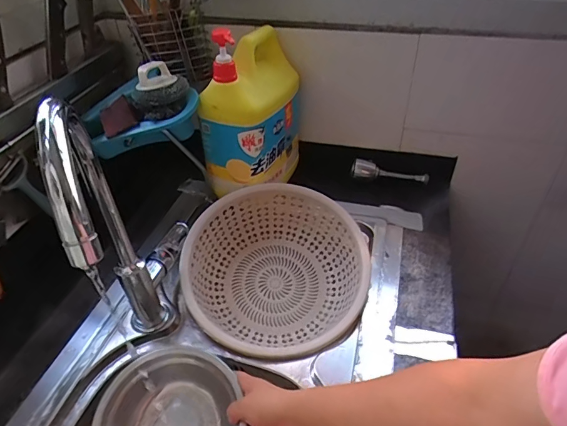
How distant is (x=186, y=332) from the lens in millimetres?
646

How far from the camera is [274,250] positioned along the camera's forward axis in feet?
2.55

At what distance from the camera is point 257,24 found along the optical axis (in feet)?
2.42

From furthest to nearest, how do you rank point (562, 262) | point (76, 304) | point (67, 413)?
point (562, 262) > point (76, 304) > point (67, 413)

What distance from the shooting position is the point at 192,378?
1.888ft

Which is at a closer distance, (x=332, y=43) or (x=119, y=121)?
(x=119, y=121)

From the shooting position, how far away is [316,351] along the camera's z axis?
588 mm

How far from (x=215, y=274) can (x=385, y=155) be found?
412 millimetres

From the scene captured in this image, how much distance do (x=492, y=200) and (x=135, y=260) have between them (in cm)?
73.4

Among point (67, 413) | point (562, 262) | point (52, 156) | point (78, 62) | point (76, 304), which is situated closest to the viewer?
point (52, 156)

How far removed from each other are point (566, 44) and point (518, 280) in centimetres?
53.6

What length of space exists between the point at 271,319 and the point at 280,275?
0.275ft

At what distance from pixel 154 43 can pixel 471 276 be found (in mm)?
858

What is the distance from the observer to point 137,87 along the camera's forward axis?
645 mm

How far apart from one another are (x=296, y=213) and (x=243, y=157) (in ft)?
0.50

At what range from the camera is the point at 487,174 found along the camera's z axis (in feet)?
2.79

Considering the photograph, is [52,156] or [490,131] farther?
[490,131]

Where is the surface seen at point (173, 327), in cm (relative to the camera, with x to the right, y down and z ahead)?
(-17.0, 17.6, 63.4)

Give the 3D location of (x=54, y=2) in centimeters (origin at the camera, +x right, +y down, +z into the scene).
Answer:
(-36.1, -33.1, 64.6)

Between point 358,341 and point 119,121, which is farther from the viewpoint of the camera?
point 119,121

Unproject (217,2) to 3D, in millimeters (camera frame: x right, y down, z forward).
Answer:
(-122, -388, 757)

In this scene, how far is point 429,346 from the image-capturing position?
572 mm

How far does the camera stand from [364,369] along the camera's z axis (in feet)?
1.79
